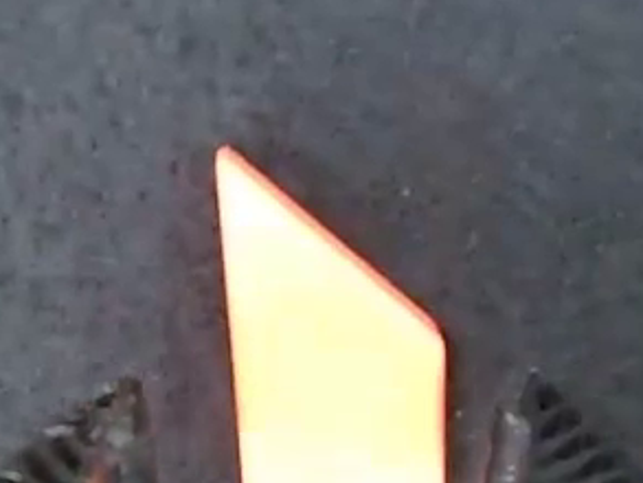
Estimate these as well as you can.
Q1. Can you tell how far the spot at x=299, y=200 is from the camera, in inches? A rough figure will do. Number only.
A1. 5

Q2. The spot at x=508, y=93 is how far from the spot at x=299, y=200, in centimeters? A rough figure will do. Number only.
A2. 3

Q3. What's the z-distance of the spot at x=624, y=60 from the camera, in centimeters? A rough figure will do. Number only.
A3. 12

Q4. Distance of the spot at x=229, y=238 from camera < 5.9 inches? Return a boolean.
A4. True

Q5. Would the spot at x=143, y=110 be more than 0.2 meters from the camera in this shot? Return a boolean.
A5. False

